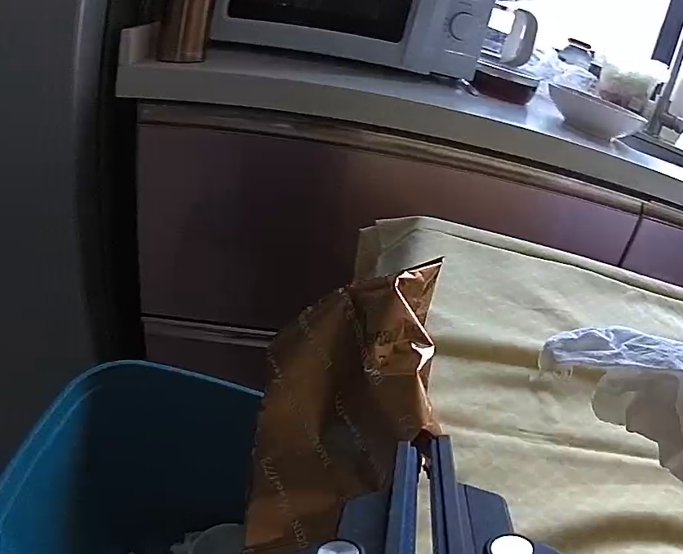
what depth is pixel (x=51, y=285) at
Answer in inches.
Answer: 22.8 inches
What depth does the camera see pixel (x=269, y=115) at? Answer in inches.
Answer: 23.0 inches
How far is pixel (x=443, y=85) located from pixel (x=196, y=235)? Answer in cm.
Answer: 44.6 centimetres
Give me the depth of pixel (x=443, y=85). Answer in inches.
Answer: 29.9 inches
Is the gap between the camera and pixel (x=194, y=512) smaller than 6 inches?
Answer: no
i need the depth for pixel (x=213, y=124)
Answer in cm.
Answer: 58.4 centimetres
